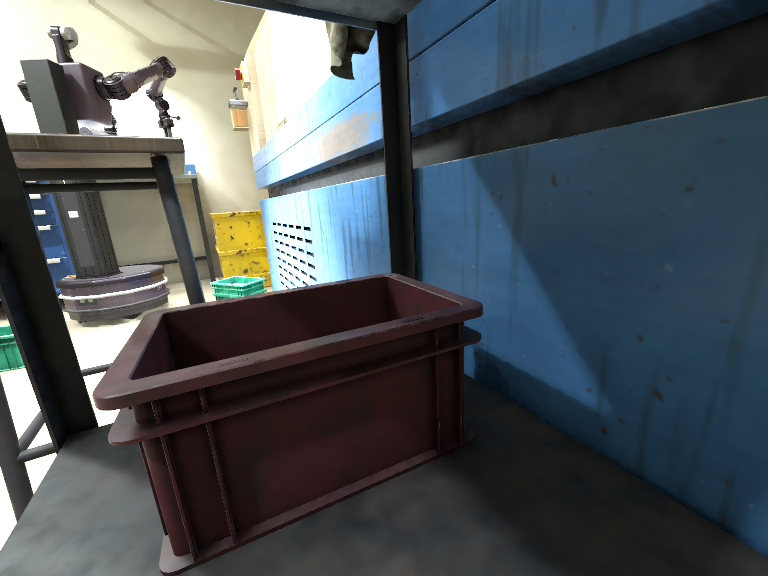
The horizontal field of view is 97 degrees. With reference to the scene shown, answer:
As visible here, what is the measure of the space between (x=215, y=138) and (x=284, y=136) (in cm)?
202.3

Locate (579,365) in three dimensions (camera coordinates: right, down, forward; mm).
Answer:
(193, 76, 332)

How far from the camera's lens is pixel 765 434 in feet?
0.730

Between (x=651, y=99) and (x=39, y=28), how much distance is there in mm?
3537

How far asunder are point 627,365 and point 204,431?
0.342 m

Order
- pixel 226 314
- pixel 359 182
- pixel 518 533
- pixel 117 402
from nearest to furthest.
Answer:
pixel 117 402, pixel 518 533, pixel 226 314, pixel 359 182

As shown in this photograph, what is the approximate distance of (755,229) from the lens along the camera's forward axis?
21.0cm

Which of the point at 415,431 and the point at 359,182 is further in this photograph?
the point at 359,182

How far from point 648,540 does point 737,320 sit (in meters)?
0.165

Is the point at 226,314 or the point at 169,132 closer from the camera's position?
the point at 226,314

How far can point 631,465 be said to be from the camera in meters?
0.304

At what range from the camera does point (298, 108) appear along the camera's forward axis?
41.41 inches

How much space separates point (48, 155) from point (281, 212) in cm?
100.3

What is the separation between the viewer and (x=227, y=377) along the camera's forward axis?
0.218 metres

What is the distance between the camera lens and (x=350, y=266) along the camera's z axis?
831 mm

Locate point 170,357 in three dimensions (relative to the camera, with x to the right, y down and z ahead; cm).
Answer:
(-21.9, 7.1, 34.5)

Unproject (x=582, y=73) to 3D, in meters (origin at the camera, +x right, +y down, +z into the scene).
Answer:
(0.199, -0.215, 0.337)

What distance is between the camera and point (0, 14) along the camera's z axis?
2.145 meters

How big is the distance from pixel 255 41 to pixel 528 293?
1.876m

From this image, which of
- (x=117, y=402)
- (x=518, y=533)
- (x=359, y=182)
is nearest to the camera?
(x=117, y=402)

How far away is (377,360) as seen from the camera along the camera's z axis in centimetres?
28.1

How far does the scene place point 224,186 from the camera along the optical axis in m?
2.916

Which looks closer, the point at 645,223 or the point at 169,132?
the point at 645,223
